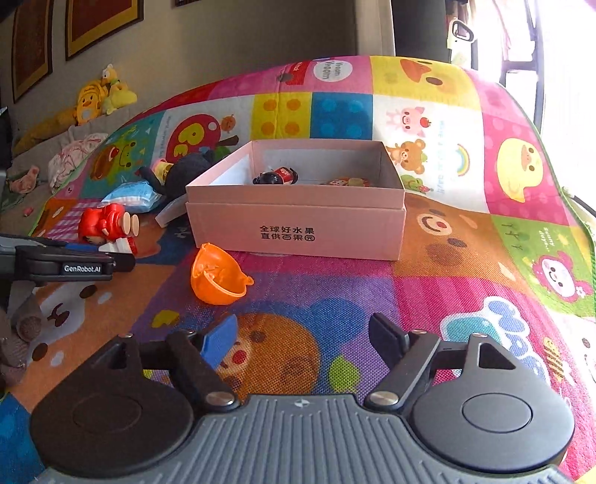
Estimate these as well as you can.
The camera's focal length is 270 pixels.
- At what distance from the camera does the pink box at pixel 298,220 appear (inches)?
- It's about 9.2 in away.
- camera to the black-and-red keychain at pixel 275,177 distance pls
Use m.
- It's 0.360 m away.
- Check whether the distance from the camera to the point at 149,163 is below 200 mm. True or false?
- false
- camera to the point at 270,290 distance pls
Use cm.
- Close to 21.8 cm.
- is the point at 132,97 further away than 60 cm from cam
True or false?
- true
